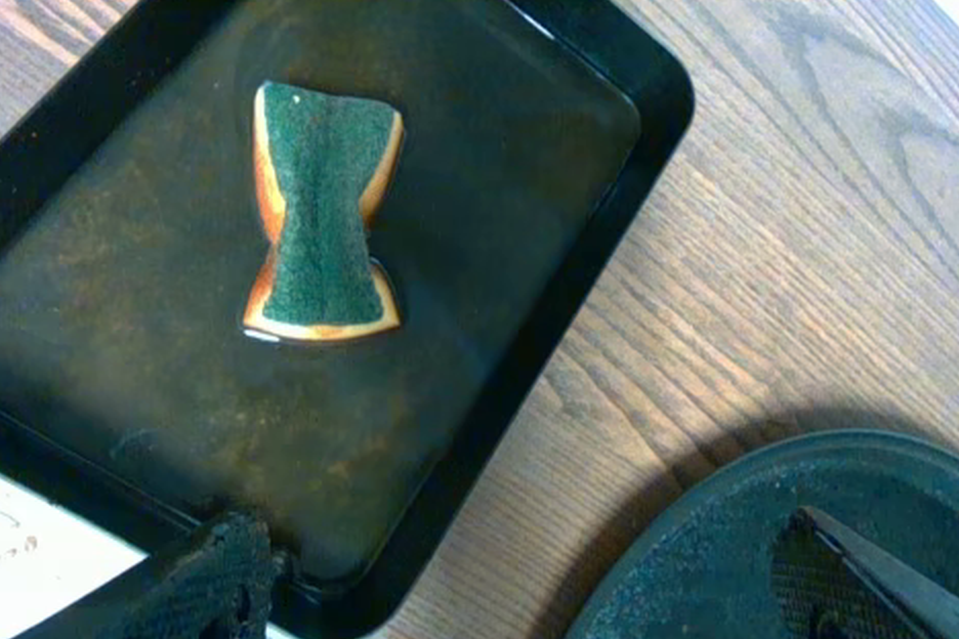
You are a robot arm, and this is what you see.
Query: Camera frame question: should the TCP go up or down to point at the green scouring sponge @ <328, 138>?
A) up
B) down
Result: A
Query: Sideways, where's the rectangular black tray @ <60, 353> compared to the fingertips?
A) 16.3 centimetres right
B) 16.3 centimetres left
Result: B
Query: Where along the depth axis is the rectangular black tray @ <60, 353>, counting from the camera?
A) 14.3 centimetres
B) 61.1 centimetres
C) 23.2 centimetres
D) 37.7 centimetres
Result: C
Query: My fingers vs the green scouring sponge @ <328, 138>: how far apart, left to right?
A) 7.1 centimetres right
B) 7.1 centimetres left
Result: B
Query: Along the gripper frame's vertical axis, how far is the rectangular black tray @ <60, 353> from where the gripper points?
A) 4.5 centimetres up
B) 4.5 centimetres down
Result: B
